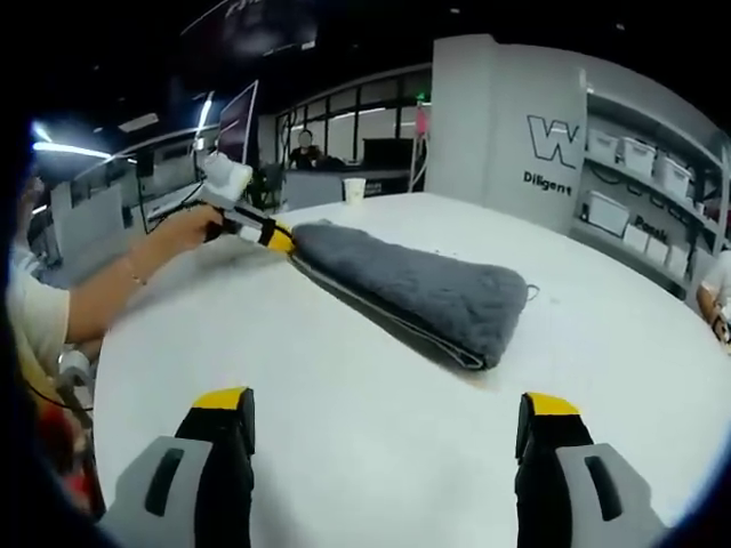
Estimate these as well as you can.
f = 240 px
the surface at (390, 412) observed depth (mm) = 172
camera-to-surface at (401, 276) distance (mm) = 269
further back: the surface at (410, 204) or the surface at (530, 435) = surface at (410, 204)
